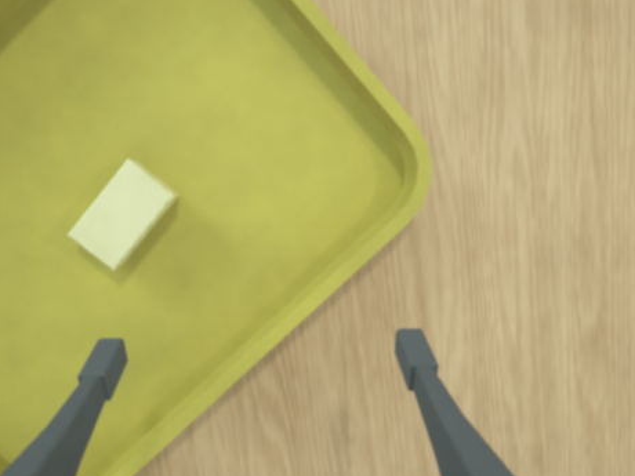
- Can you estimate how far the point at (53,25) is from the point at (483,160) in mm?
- roughly 245 millimetres
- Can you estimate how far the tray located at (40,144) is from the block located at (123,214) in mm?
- roughly 63 millimetres
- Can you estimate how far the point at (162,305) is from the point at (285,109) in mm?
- roughly 130 millimetres
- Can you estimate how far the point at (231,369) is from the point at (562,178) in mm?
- roughly 220 millimetres
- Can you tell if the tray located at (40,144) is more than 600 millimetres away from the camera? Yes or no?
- no
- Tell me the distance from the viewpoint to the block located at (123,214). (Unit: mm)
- roughly 252 millimetres
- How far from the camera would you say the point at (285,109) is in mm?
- roughly 277 millimetres
